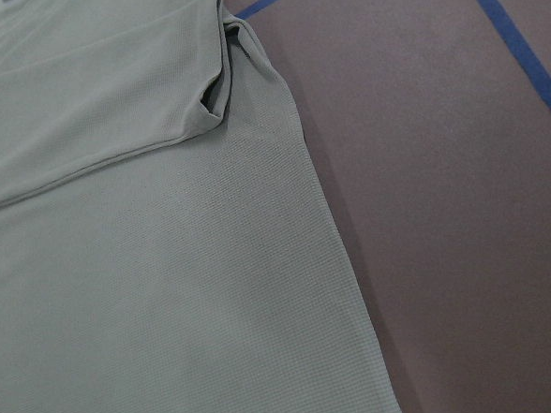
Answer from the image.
| d(point x=203, y=349, point x=98, y=405) (centimetres) | 8.9 |
| point x=123, y=165 depth (from camera) (centimetres) | 35.1 |
| farther one between point x=335, y=278 and point x=98, y=405 | point x=98, y=405 |
| farther one between point x=247, y=388 and point x=454, y=379 | point x=247, y=388 |
| point x=539, y=121-to-point x=203, y=349 depth gap (centimetres) | 3.9 |
